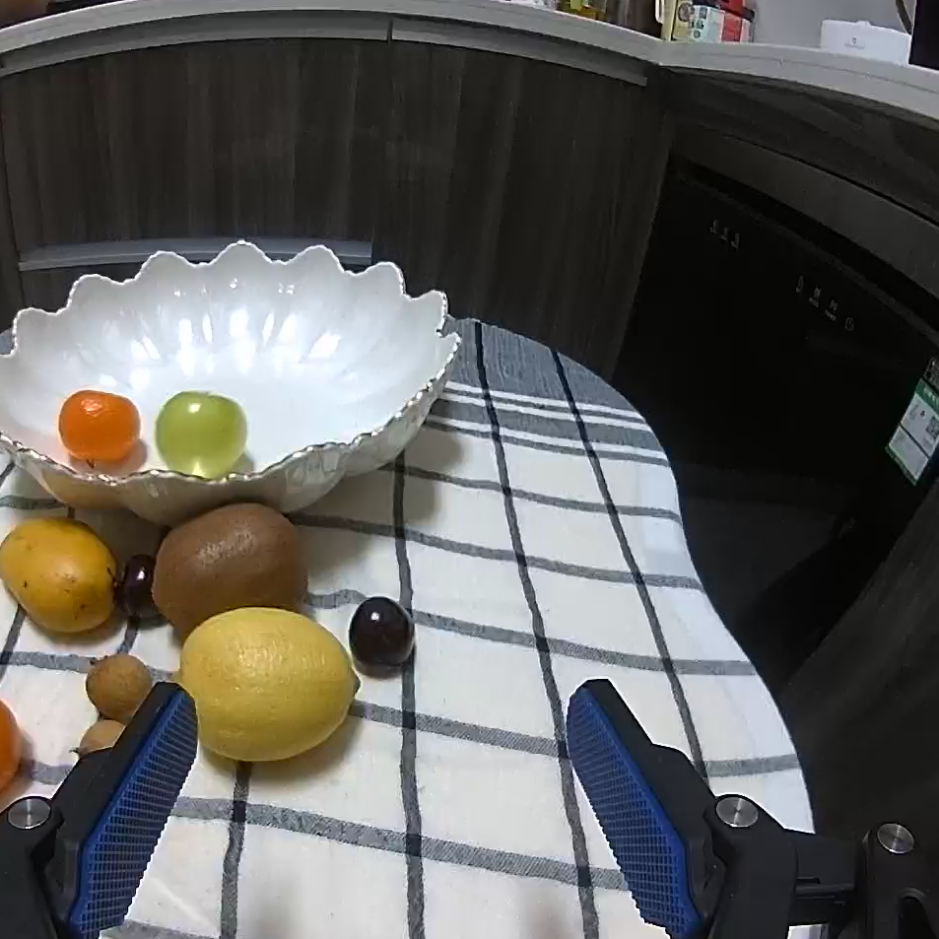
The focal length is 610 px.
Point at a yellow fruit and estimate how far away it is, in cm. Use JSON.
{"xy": [270, 681], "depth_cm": 18.3}
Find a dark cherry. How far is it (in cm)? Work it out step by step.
Position in the image: (379, 628)
Opposite edges: (378, 667), (385, 597)
Apparent size = √((385 − 378)² + (667 − 597)²) = 70 px
Actual size ≈ 2.8 cm
Depth = focal length × actual size ÷ apparent size = 610 × 2.8 ÷ 70 = 24.4 cm
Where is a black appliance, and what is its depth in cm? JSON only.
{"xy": [812, 338], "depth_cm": 42.2}
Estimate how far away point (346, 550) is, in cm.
29.5
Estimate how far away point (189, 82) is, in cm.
63.4
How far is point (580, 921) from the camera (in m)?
0.167
